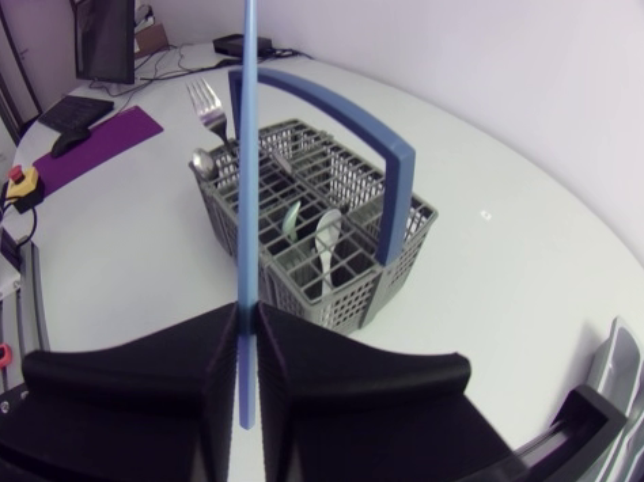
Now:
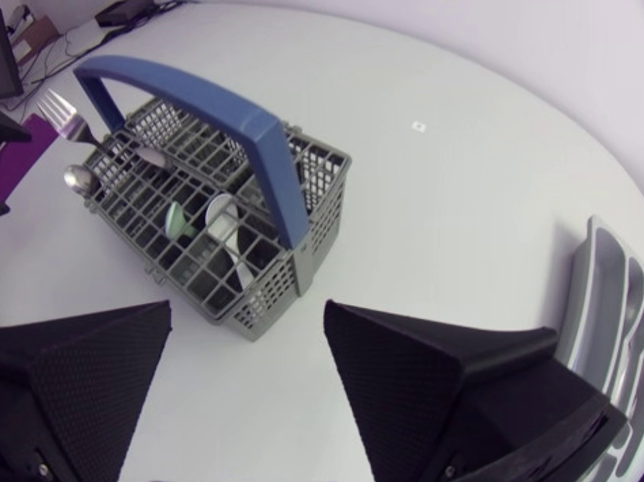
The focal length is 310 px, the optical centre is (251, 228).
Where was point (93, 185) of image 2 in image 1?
[213, 173]
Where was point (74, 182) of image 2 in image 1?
[197, 163]
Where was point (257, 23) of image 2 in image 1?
[364, 92]
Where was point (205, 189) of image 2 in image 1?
[319, 204]
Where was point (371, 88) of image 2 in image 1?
[452, 174]
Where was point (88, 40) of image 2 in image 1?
[202, 60]
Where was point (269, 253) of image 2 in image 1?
[362, 267]
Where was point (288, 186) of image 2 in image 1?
[404, 208]
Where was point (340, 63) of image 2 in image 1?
[430, 145]
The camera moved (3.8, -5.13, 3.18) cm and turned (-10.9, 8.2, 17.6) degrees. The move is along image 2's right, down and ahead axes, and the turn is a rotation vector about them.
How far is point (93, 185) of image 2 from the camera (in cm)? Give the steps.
Same point in image 1: (213, 173)
Lens distortion: too large to triangulate
Depth by eye ≈ 24.5 cm
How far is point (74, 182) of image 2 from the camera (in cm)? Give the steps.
Same point in image 1: (197, 163)
Lens distortion: too large to triangulate
Depth by eye ≈ 23.5 cm
